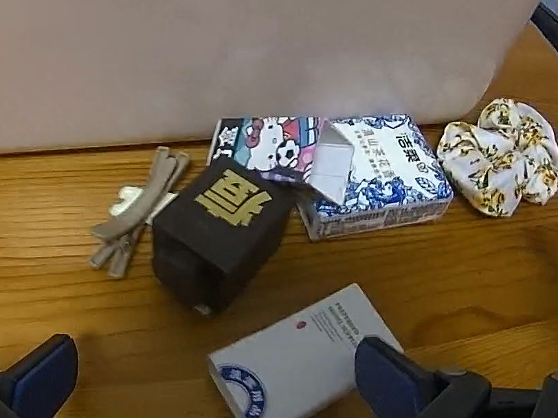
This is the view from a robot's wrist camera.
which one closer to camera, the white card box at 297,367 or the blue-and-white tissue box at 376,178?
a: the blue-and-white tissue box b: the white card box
b

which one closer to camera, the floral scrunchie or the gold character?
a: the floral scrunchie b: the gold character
b

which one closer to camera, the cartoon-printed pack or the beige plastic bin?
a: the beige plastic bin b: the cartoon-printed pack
a

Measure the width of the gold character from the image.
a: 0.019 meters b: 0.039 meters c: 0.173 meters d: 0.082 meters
a

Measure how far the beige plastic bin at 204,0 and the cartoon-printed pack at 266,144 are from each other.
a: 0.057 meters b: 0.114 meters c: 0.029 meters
a

